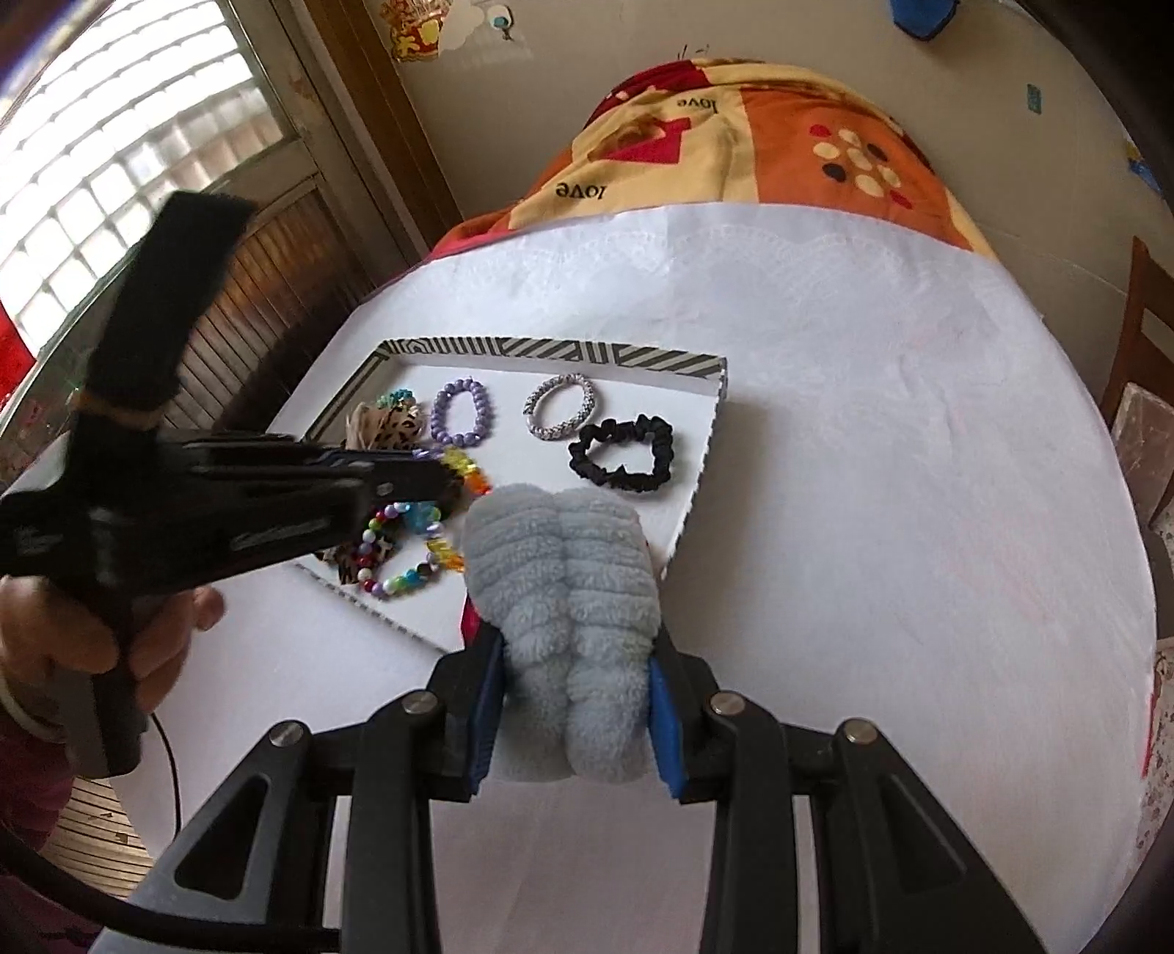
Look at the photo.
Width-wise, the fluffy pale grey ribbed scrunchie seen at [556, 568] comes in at 3.6 centimeters.
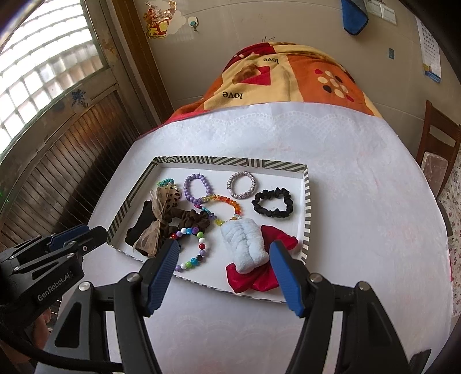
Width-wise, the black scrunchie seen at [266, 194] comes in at 6.8 centimeters.
